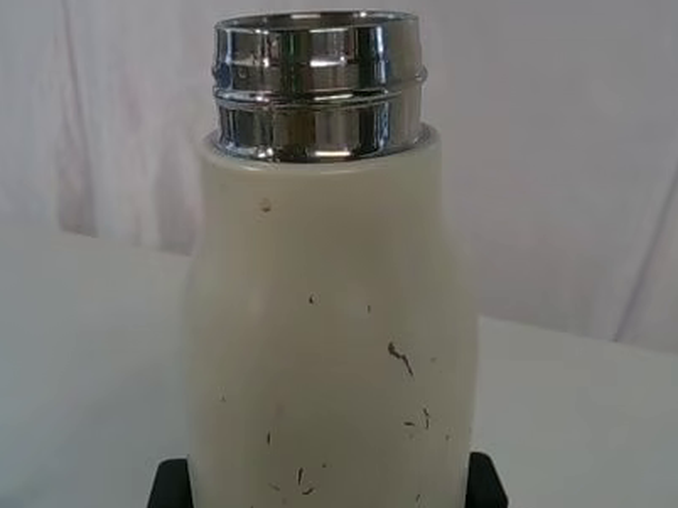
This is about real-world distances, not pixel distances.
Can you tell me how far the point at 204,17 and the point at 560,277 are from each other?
0.347 meters

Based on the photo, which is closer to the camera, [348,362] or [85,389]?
[348,362]

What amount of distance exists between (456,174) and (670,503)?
26.4 centimetres

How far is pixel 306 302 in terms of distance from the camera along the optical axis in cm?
11.7

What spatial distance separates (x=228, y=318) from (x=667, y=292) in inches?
16.88

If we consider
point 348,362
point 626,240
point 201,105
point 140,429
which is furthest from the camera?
point 201,105

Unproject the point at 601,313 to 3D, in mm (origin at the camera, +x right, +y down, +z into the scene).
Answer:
(191, 43, 496)

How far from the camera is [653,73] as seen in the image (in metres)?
0.429

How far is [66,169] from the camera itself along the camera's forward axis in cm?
66.0

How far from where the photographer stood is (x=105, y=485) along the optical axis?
0.322 m

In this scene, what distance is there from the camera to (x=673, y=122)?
1.424 ft

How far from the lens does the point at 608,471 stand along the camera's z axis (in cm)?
34.1

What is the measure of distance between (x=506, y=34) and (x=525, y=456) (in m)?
0.274

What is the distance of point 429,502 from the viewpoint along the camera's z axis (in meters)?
0.140

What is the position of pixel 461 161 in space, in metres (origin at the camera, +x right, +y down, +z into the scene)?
(0.090, -0.068, 0.497)

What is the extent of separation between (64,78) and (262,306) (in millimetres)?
585

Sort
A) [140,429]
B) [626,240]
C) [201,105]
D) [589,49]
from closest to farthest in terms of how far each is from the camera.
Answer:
[140,429] → [589,49] → [626,240] → [201,105]

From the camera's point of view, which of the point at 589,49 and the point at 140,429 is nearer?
the point at 140,429

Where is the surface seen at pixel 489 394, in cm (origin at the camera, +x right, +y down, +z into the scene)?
(9.0, 8.4, 40.4)

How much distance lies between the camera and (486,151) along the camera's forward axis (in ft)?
1.599

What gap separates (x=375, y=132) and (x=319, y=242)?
0.069ft

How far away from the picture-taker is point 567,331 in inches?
20.15

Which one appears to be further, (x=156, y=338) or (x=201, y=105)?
(x=201, y=105)
